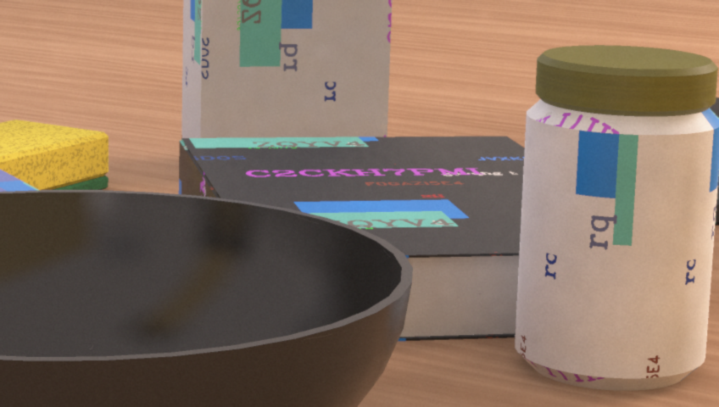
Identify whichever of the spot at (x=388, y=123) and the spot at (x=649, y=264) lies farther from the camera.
the spot at (x=388, y=123)
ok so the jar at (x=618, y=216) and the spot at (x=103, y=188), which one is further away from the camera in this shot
the spot at (x=103, y=188)
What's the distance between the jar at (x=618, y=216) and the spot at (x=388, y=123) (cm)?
roughly 49.9 centimetres
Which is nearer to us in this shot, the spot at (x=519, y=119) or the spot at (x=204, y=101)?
the spot at (x=204, y=101)
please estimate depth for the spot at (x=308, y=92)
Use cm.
roughly 93.7 centimetres
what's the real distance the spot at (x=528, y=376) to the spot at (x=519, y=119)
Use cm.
roughly 50.3 centimetres
